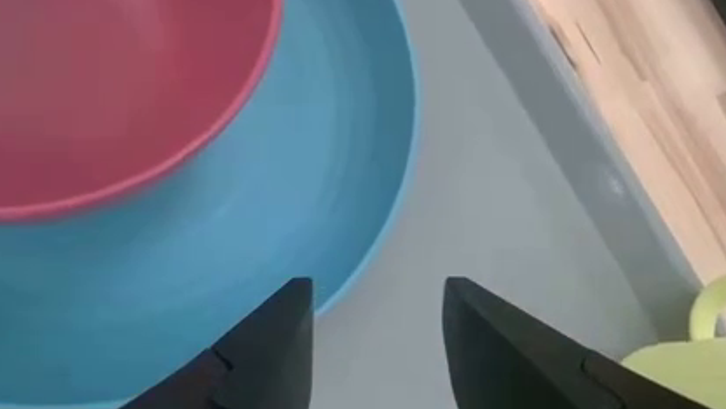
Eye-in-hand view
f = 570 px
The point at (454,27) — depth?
30.3 centimeters.
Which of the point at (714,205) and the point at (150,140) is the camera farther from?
The point at (714,205).
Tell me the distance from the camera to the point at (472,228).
27.0 centimeters.
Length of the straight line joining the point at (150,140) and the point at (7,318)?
7.9 centimeters.
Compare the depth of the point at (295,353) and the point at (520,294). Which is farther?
The point at (520,294).
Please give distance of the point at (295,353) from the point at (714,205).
33.7 centimeters.
